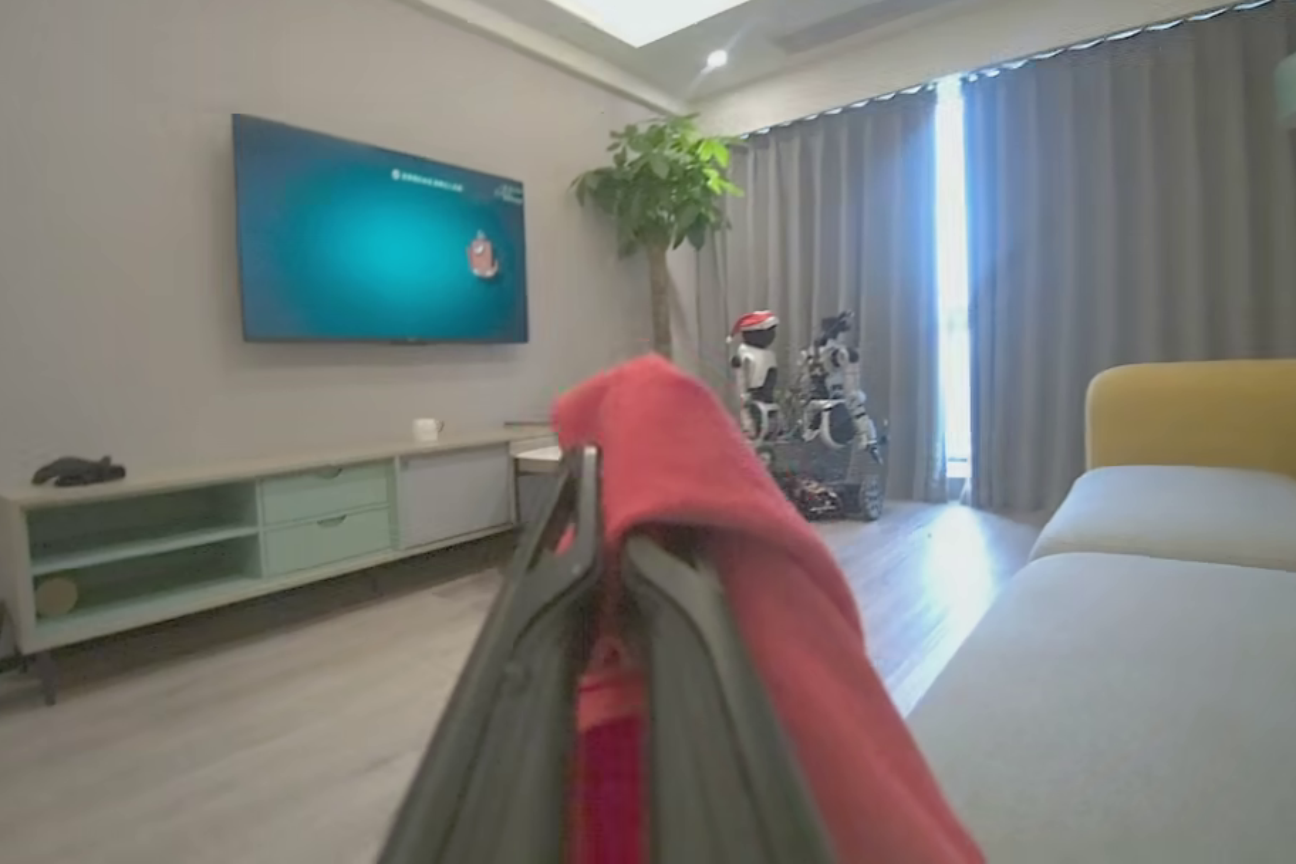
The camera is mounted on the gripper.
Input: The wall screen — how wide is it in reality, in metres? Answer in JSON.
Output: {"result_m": 0.71}
